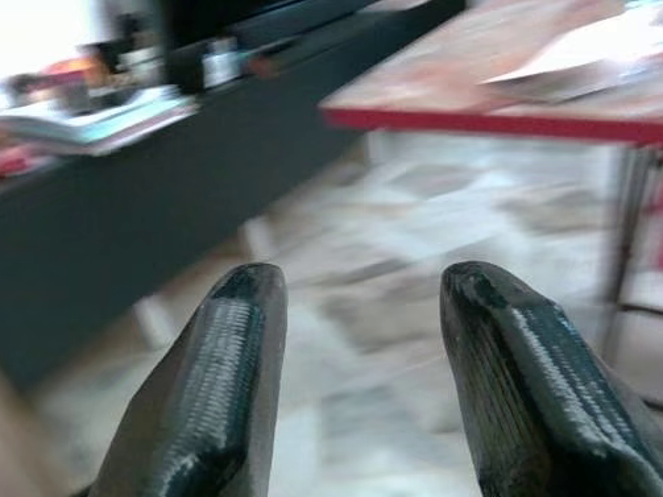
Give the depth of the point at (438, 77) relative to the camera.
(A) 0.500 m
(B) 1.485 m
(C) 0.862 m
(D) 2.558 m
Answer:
(A)
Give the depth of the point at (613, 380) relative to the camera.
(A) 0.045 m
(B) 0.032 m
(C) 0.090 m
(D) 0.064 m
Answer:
(D)
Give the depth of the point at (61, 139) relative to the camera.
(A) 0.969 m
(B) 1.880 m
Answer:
(A)
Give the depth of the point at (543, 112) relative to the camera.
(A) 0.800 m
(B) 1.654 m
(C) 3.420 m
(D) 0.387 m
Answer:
(D)
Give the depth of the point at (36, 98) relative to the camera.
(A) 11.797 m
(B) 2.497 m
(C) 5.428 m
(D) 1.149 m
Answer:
(D)
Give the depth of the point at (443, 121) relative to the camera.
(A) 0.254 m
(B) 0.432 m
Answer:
(B)
